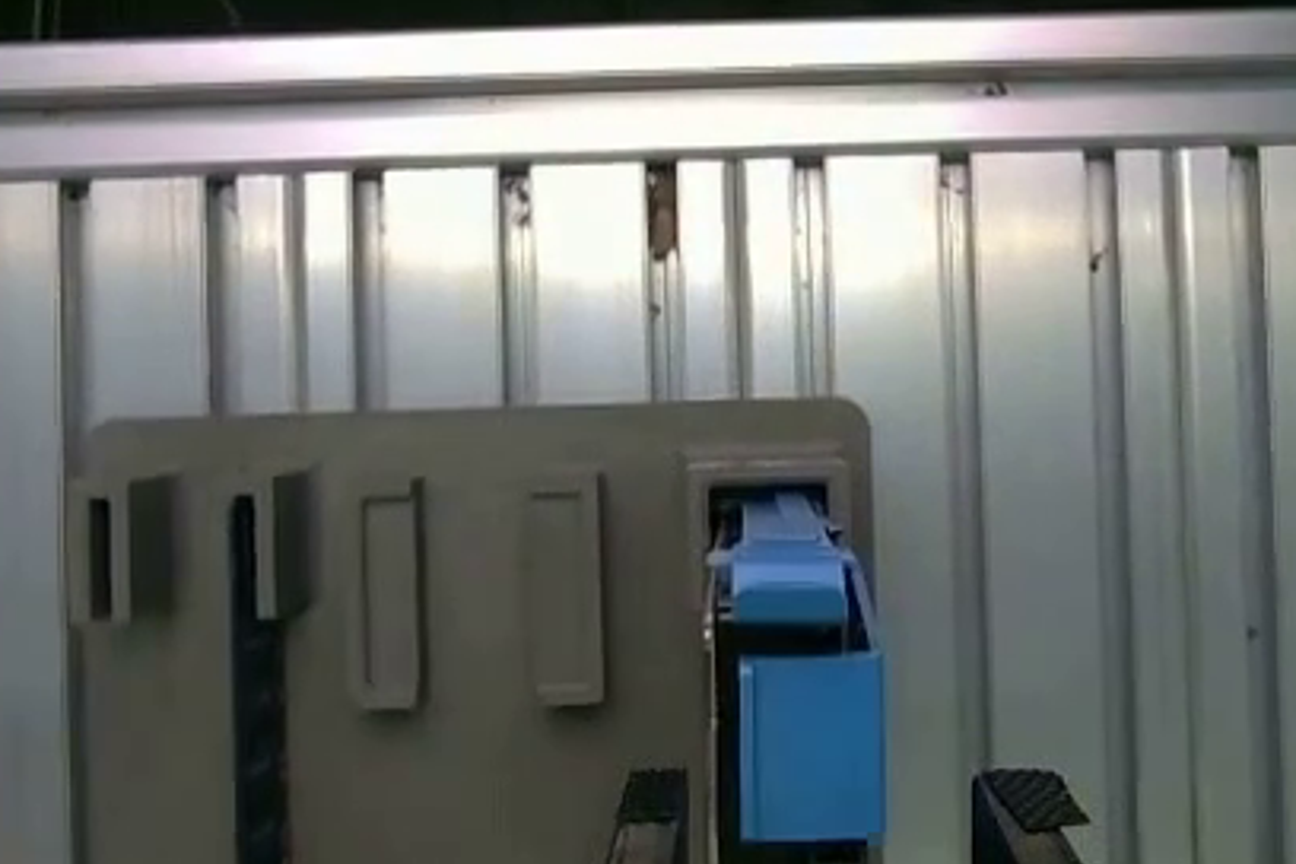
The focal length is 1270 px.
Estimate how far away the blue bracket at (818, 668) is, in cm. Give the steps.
True size ≈ 2.1 cm
Opposite edges: (737, 677), (882, 661)
Apparent size = √((882 − 737)² + (677 − 661)²) = 146 px
Depth = focal length × true size ÷ apparent size = 1270 × 2.1 ÷ 146 = 18.3 cm
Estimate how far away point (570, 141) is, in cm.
34.4
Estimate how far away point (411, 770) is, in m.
0.329
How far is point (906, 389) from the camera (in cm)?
34.3
